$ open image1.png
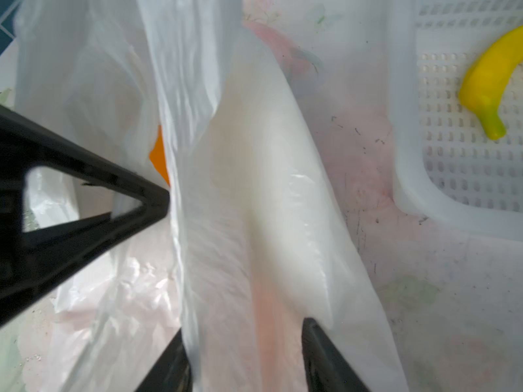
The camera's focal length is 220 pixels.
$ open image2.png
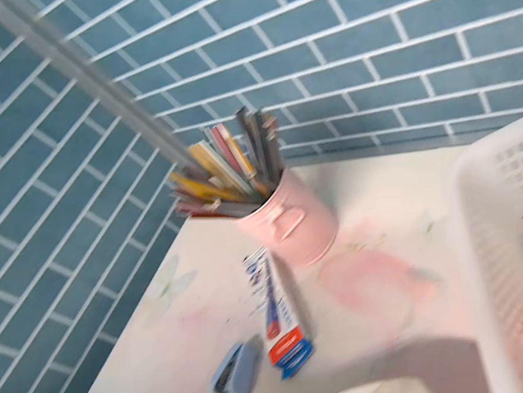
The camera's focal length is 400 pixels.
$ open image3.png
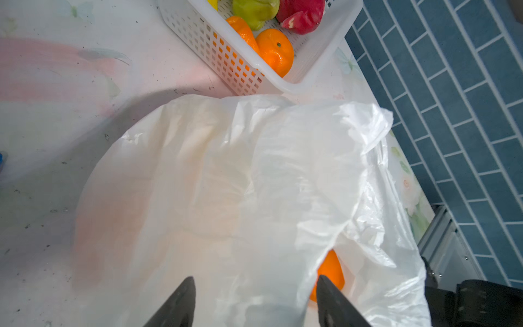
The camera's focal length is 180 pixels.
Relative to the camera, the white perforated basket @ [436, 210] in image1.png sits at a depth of 13 cm.
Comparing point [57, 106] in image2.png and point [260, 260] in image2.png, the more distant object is point [57, 106] in image2.png.
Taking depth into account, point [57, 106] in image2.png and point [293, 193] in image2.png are 49 cm apart.
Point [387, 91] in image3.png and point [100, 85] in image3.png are 66 cm apart.
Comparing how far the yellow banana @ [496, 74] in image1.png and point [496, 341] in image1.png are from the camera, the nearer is point [496, 341] in image1.png.
